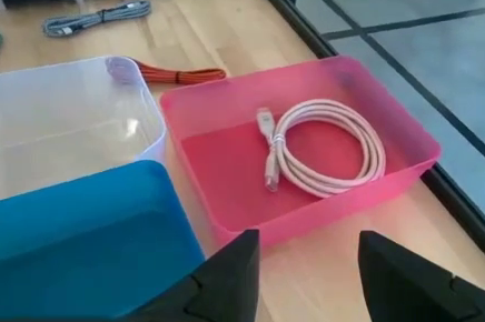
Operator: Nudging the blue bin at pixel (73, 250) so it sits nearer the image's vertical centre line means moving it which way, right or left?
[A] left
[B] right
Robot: B
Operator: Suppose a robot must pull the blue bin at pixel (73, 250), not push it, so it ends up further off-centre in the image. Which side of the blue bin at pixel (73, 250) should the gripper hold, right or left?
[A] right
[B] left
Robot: B
